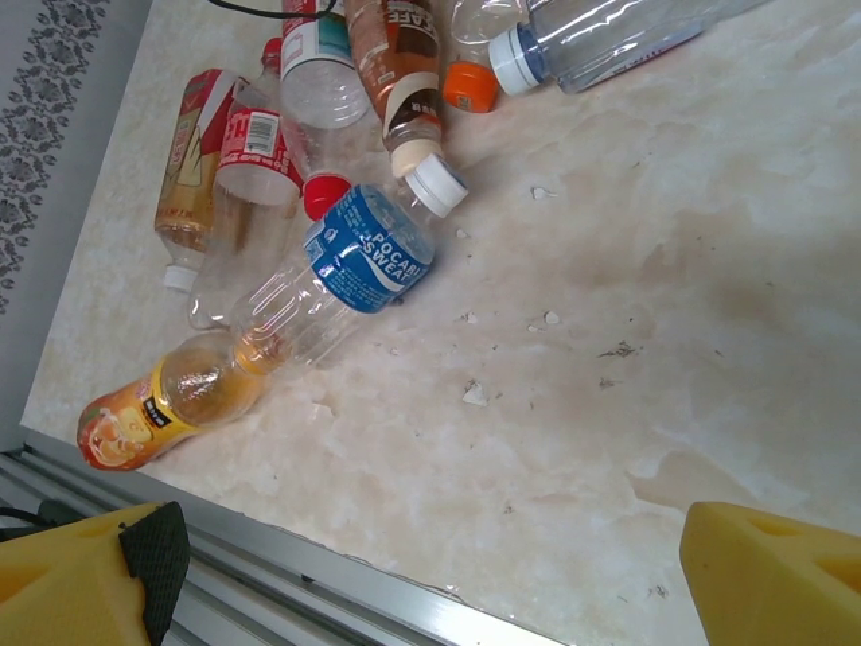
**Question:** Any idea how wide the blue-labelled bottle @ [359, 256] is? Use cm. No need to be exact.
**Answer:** About 6 cm.

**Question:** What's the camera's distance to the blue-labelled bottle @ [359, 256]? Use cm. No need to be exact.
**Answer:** About 28 cm.

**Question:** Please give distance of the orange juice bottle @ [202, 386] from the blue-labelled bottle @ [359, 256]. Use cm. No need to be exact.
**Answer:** About 15 cm.

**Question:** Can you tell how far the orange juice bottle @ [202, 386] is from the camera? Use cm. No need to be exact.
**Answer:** About 35 cm.

